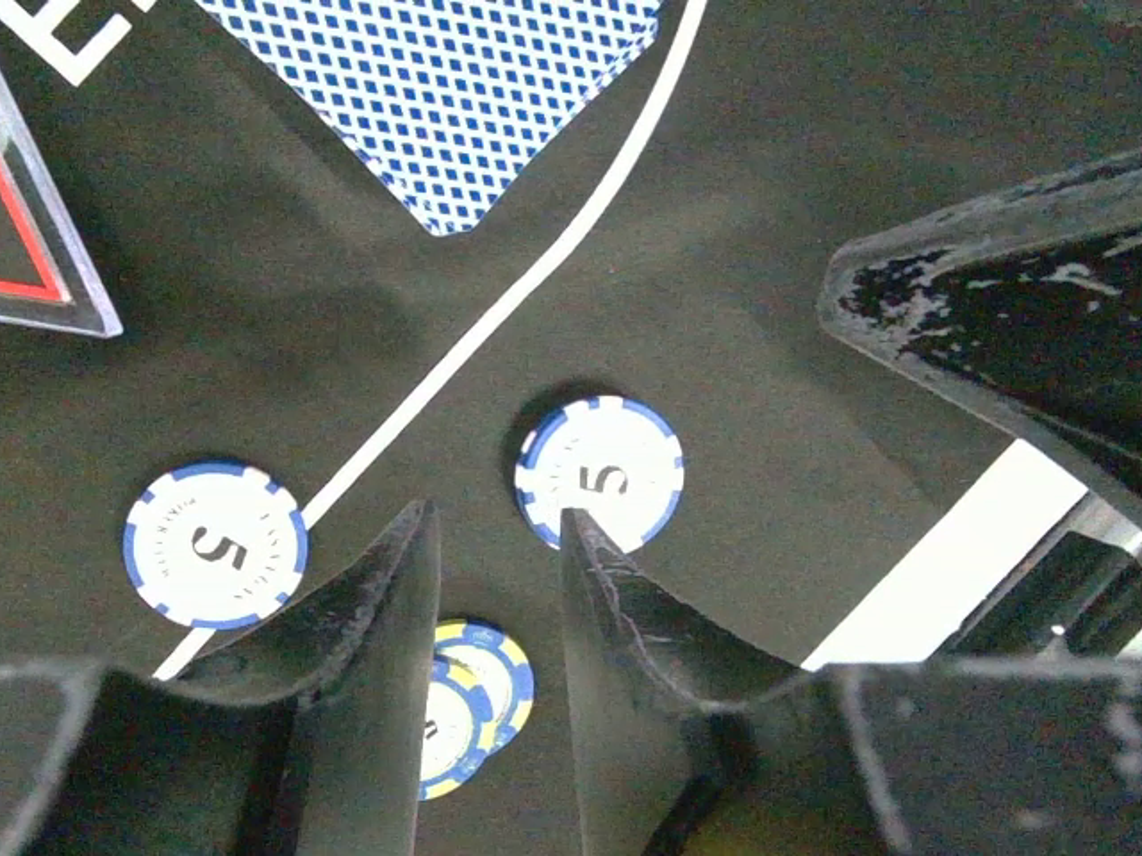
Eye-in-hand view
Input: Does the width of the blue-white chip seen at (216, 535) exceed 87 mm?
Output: no
